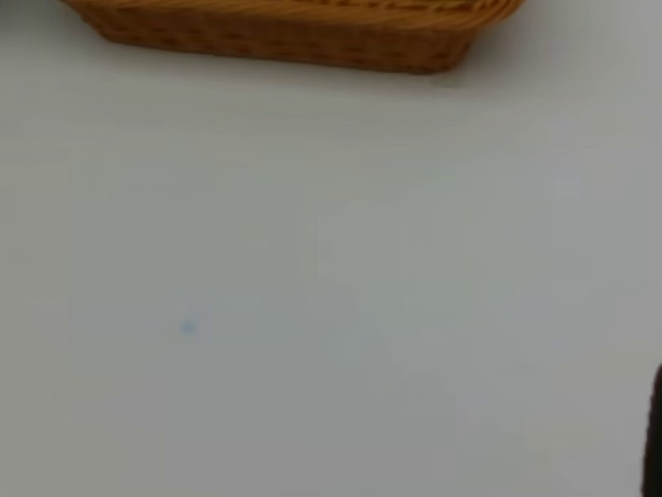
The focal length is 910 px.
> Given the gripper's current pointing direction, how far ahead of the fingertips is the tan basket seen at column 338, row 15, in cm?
38.5 cm
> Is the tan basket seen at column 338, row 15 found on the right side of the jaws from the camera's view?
yes
